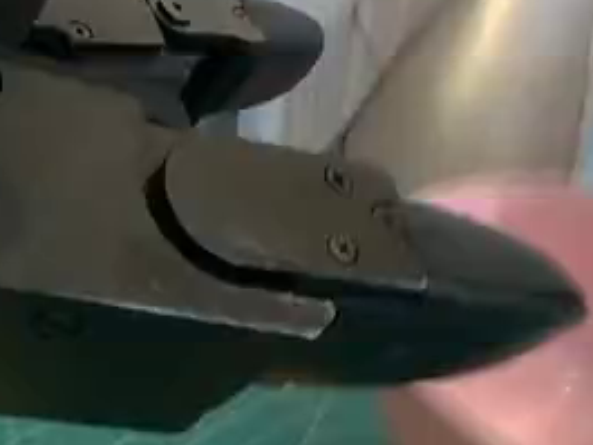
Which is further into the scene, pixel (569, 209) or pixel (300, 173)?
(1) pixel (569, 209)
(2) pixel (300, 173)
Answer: 1
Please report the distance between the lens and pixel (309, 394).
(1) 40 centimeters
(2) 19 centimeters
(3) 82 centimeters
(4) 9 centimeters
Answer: 1
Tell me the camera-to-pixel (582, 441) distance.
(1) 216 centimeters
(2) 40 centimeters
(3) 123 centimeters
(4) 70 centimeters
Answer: 2
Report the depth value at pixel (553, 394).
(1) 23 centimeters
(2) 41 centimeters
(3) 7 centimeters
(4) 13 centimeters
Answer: 2
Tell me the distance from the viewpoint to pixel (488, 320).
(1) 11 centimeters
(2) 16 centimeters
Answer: 1
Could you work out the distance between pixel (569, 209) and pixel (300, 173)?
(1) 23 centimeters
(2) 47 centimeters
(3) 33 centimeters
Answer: 3
